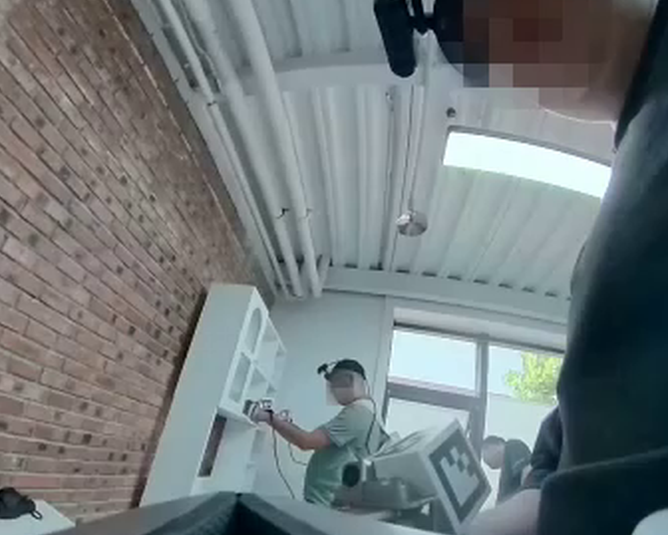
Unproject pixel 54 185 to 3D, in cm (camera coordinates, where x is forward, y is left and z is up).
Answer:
(67.4, 80.2, 31.1)

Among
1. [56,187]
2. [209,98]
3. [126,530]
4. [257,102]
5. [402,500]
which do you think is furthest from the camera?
[257,102]

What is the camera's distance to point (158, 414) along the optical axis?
1.14m

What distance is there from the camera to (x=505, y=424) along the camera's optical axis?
2675 mm

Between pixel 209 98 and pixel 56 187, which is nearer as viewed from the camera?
pixel 56 187

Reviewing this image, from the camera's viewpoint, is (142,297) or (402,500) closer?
(402,500)

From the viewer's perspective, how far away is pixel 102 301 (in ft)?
2.82

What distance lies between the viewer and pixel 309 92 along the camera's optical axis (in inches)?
69.38

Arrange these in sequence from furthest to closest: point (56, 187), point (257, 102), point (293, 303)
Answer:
1. point (293, 303)
2. point (257, 102)
3. point (56, 187)

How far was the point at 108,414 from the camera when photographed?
834 mm

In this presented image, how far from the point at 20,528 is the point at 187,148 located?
1.69 metres

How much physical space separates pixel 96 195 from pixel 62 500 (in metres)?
1.13

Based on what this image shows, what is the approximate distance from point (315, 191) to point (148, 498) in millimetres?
2254

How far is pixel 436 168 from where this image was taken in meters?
2.10

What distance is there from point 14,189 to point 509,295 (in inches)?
140.67

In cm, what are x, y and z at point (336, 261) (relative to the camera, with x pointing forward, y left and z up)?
(303.5, -2.9, 5.9)

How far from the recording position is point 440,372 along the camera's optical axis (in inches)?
112.57

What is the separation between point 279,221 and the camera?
2.02 m

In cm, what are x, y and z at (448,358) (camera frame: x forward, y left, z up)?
(295.2, -115.5, -84.2)

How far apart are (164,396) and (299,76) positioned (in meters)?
1.69

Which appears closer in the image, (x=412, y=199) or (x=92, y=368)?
(x=92, y=368)

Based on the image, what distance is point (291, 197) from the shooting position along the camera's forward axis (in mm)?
1871

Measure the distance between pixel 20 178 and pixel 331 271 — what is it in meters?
2.58
